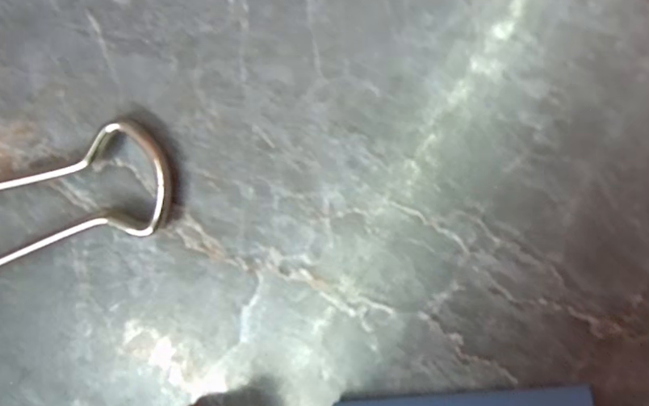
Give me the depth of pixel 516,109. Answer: 9.6 centimeters.
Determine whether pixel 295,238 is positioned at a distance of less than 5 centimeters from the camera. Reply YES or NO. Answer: NO.
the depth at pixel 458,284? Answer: 10.2 centimeters.
